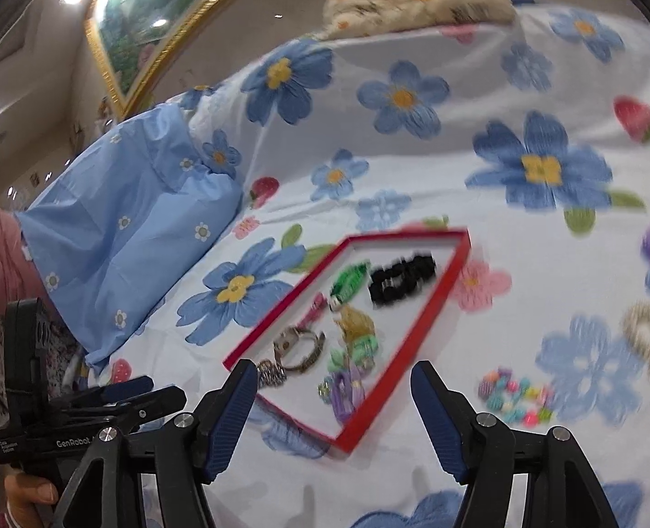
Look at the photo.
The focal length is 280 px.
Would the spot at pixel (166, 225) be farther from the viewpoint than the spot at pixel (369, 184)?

yes

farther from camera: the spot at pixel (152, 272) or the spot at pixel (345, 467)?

spot at pixel (152, 272)

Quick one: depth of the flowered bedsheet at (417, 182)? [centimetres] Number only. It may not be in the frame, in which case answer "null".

49.2

